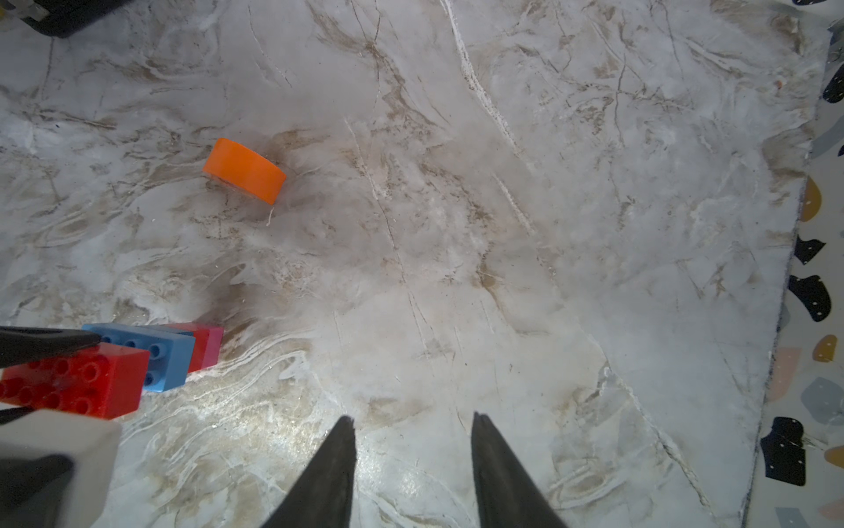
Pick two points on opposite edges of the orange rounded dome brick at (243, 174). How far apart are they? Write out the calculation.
Actual size ≈ 3.2 cm
Edges: (237, 187), (254, 152)
Apparent size = sqrt((254 - 237)^2 + (187 - 152)^2) = 39 px
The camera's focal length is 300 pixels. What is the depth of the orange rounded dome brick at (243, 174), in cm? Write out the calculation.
Depth = focal length * actual size / apparent size = 300 * 3.2 / 39 = 24.6 cm
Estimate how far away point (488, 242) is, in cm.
28.7
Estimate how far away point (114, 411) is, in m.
0.157
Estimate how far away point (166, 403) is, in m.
0.263
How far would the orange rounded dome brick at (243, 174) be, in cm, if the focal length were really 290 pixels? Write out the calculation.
Depth = focal length * actual size / apparent size = 290 * 3.2 / 39 = 23.8 cm
